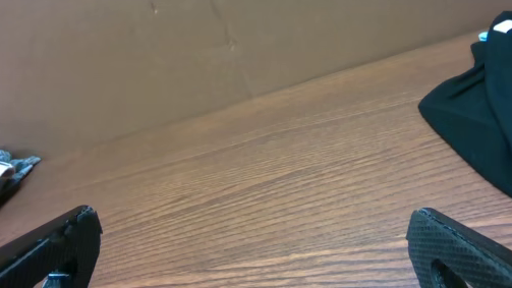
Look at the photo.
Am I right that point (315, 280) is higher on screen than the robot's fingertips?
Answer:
No.
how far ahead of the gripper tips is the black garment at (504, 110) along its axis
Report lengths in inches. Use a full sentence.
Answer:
The forward offset of the black garment at (504, 110) from the gripper's fingertips along the gripper's pointing direction is 9.6 inches.
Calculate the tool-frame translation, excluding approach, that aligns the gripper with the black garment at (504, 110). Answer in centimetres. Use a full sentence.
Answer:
The sideways and vertical offset from the gripper's axis to the black garment at (504, 110) is 26.6 centimetres to the right and 8.1 centimetres down.
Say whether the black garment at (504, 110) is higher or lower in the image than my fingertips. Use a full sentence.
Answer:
In the image, the black garment at (504, 110) appears higher than the fingertips.
